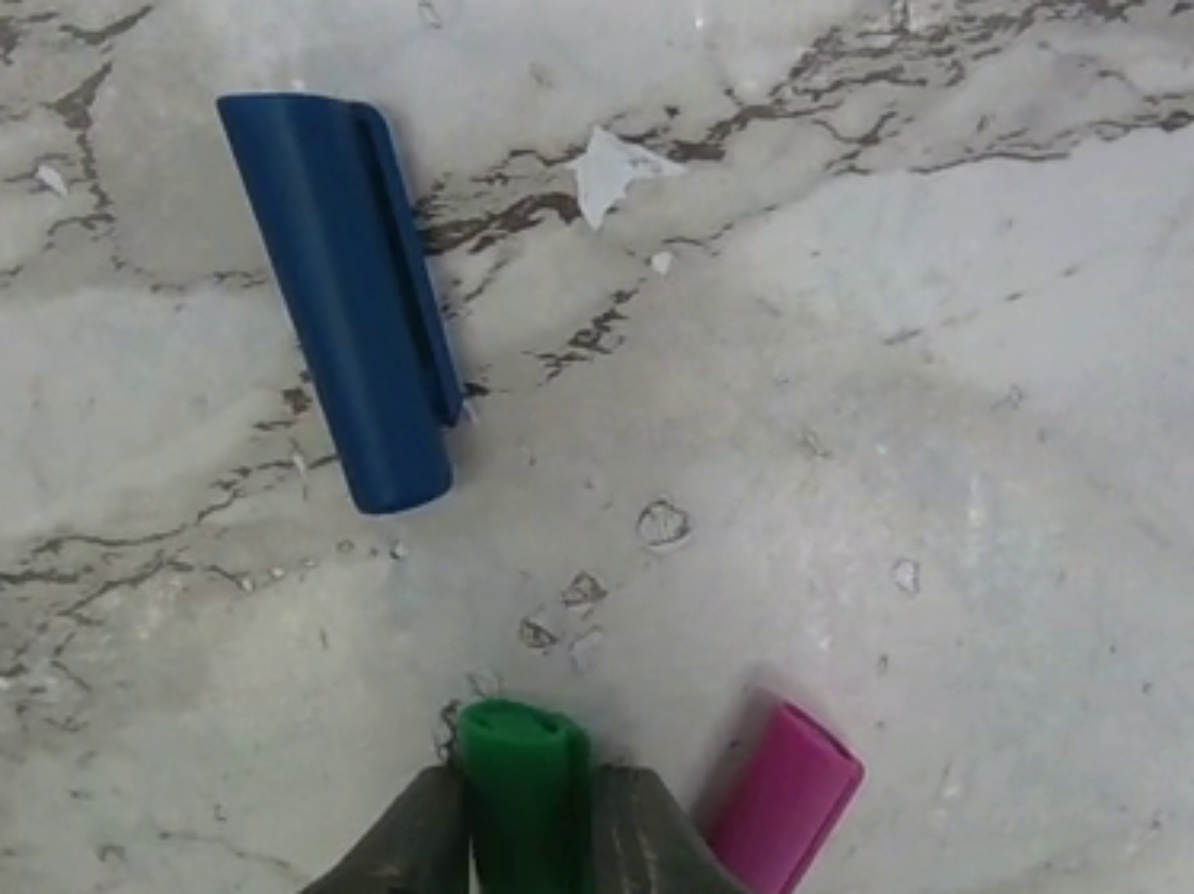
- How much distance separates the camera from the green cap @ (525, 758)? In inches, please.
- 5.5 inches.
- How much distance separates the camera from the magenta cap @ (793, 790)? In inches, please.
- 5.8 inches.
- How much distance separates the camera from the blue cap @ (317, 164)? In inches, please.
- 4.6 inches.
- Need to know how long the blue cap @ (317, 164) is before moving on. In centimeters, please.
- 4.0 centimeters.
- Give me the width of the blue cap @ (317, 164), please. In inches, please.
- 0.6 inches.
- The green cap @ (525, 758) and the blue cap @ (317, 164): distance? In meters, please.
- 0.064 meters.
